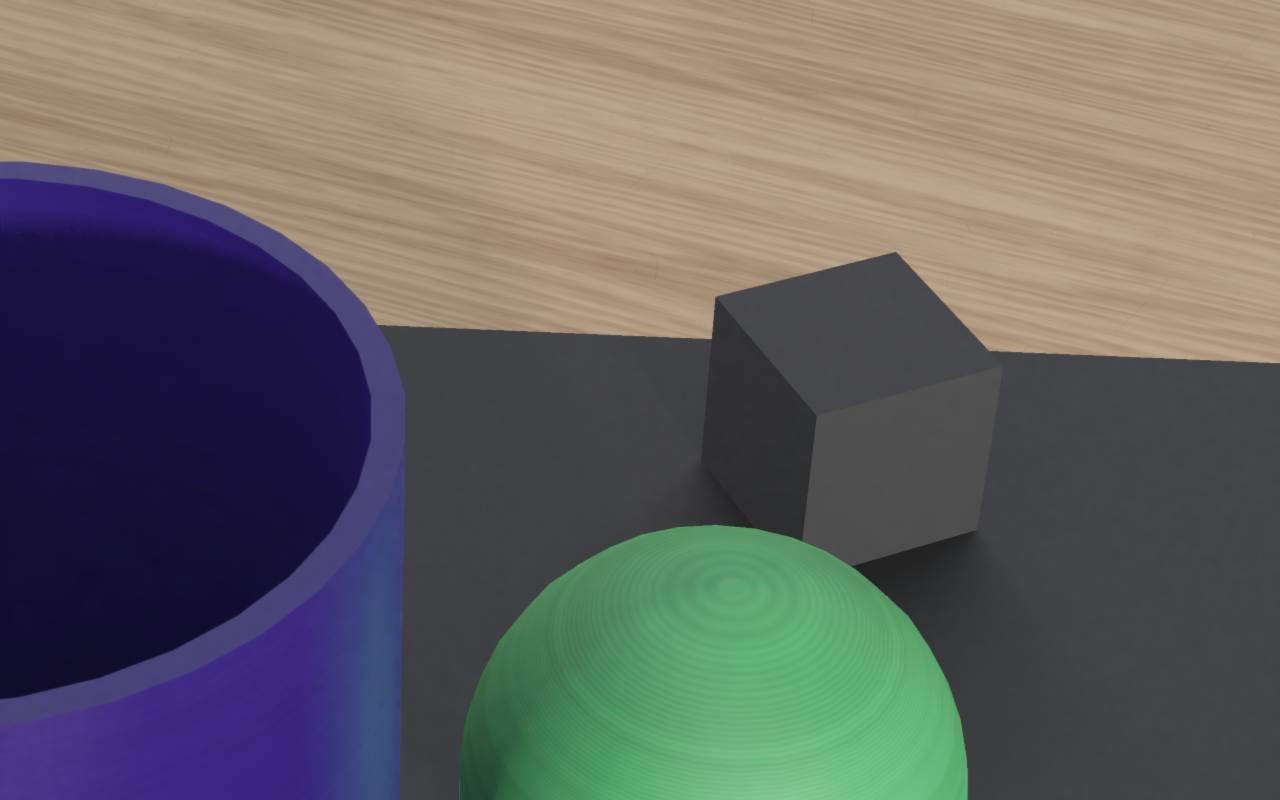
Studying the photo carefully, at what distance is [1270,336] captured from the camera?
1.078 meters

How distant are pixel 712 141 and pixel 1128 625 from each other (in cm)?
73.8

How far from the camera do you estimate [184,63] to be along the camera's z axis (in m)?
1.174

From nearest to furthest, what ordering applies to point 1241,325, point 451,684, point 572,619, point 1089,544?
point 572,619 → point 451,684 → point 1089,544 → point 1241,325

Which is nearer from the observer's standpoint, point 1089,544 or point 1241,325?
point 1089,544

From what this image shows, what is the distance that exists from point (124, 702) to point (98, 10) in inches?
38.46

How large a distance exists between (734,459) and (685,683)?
0.108m

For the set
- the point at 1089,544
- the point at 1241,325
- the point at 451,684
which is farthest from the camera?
the point at 1241,325

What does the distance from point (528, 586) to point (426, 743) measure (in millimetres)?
33

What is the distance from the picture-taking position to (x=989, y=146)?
1.161 meters

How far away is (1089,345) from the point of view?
106.8 cm

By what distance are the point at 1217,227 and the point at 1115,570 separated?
71.1 centimetres

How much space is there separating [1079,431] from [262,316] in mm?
183

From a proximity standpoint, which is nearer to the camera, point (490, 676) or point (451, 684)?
point (490, 676)

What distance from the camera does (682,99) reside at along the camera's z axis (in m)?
1.175

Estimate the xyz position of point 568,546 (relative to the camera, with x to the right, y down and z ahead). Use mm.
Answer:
(-10, 20, 433)

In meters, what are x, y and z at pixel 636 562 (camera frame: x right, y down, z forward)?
(0.000, 0.018, 0.348)

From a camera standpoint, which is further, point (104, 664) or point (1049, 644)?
point (1049, 644)

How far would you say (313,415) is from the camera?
0.306 metres

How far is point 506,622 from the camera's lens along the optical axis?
420 mm

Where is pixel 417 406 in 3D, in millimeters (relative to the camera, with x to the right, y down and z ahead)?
(-32, 1, 455)

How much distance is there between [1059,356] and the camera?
0.474 metres

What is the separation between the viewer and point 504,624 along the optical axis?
1.377ft
